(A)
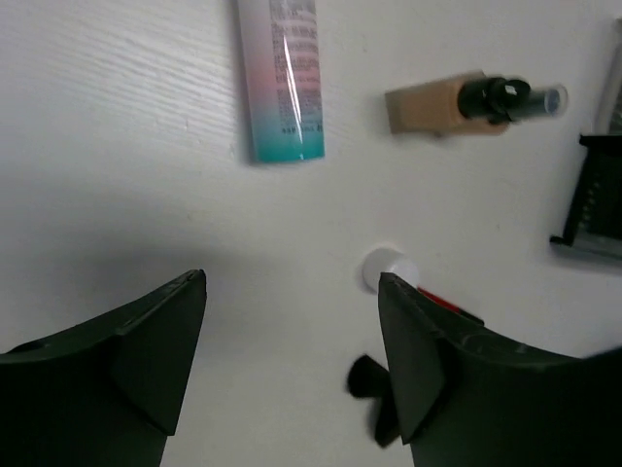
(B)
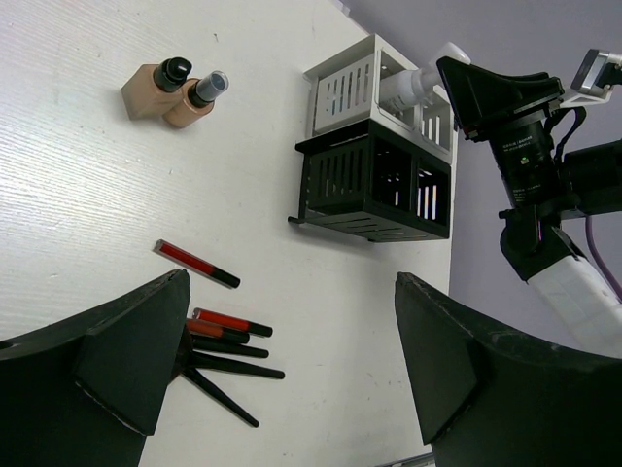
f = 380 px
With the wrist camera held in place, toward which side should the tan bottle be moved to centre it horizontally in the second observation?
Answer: right
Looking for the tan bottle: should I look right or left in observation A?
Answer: right
